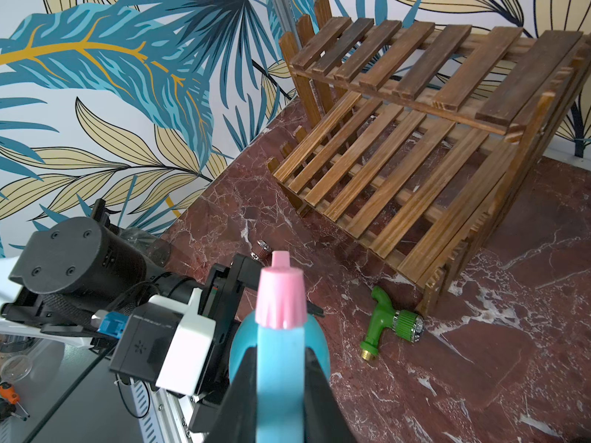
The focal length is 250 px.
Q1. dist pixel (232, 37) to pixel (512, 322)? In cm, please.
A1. 78.7

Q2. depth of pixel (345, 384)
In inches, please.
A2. 15.7

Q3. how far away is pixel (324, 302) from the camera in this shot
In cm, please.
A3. 46.7

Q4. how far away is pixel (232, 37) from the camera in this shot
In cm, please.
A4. 63.2

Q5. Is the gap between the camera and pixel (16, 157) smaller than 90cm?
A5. Yes

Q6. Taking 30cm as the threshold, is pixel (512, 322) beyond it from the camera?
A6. Yes

